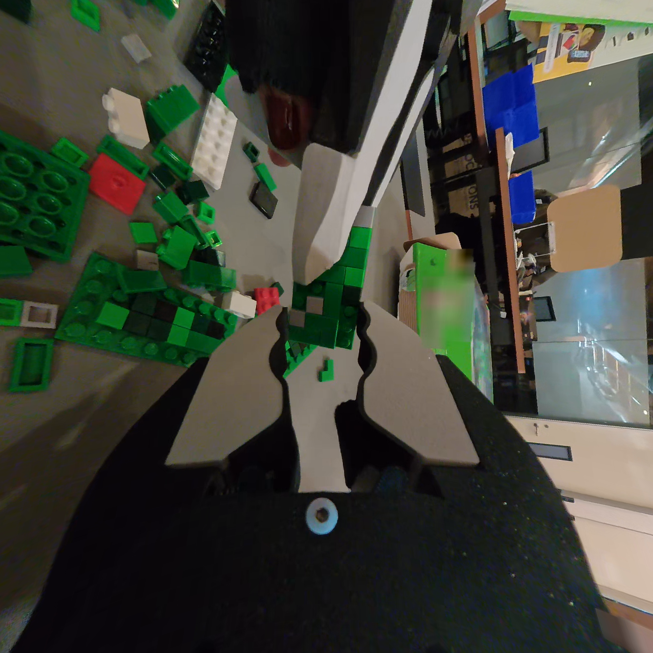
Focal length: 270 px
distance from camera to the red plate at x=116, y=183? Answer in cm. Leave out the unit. 10.5
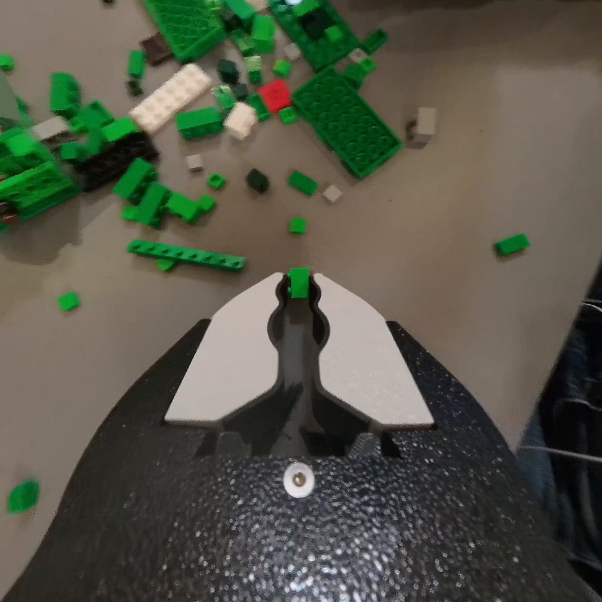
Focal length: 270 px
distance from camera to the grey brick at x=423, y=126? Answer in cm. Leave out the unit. 15.0
